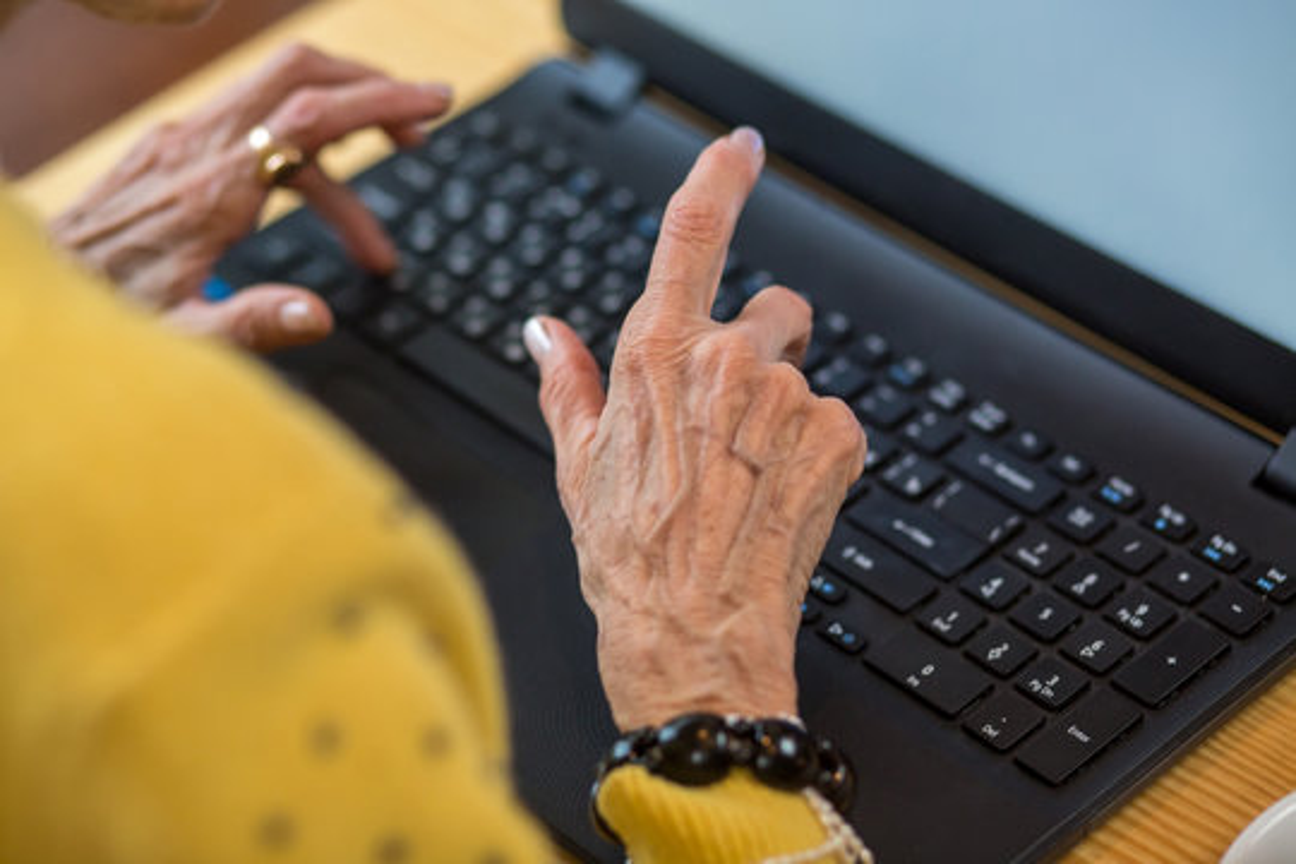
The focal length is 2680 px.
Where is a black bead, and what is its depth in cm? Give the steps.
Location: (690, 750)
Edge pixels: (644, 762), (726, 742)
Apparent size = √((726 − 644)² + (762 − 742)²) = 84 px
Physical size ≈ 2.2 cm
Distance = focal length × physical size ÷ apparent size = 2680 × 2.2 ÷ 84 = 70.2 cm
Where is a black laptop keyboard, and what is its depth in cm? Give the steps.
Location: (930, 493)
Edge pixels: (361, 190), (1203, 673)
Apparent size = √((1203 − 361)² + (673 − 190)²) = 971 px
Physical size ≈ 29.8 cm
Distance = focal length × physical size ÷ apparent size = 2680 × 29.8 ÷ 971 = 82.2 cm
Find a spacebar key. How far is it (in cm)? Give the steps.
Location: (478, 382)
Edge pixels: (416, 337), (553, 447)
Apparent size = √((553 − 416)² + (447 − 337)²) = 176 px
Physical size ≈ 5.8 cm
Distance = focal length × physical size ÷ apparent size = 2680 × 5.8 ÷ 176 = 88.3 cm
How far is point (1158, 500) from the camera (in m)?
0.823
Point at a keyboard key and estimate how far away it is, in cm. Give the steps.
Location: (930, 673)
Edge pixels: (874, 649), (980, 694)
Apparent size = √((980 − 874)² + (694 − 649)²) = 115 px
Physical size ≈ 3.3 cm
Distance = focal length × physical size ÷ apparent size = 2680 × 3.3 ÷ 115 = 76.9 cm
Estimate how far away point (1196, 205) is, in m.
0.839
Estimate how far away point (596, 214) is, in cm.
94.3
